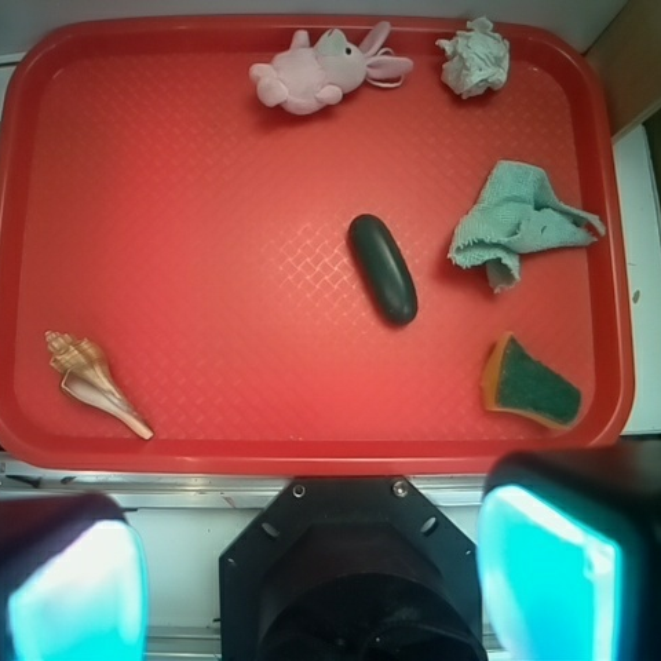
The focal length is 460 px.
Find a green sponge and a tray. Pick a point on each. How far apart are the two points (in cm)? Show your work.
Green sponge: at (534, 382), depth ≈ 26.9 cm
Tray: at (170, 207), depth ≈ 30.5 cm
Difference across the image ≈ 25.7 cm
Depth difference = 30.5 - 26.9 = 3.6 cm
Straight-line distance = sqrt(difference across the image^2 + depth difference^2) = sqrt(25.7^2 + 3.6^2) = 26.0 cm
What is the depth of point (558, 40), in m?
0.301
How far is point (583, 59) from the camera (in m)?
0.298
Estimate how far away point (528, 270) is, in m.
0.299
